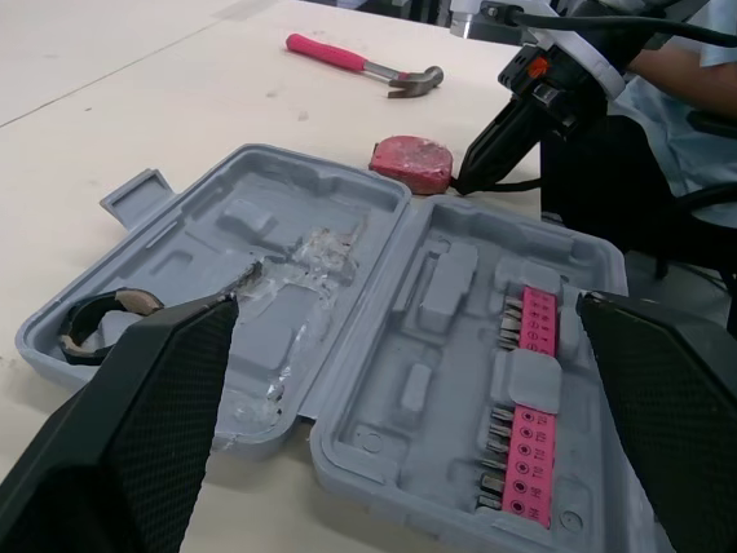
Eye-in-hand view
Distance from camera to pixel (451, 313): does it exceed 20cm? yep
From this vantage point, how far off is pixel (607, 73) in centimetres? 29.1cm
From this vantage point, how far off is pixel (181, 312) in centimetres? 8.3cm
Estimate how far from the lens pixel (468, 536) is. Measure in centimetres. 16.7cm
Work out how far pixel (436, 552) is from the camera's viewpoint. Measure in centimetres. 17.8cm
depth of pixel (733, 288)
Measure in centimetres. 98.0cm
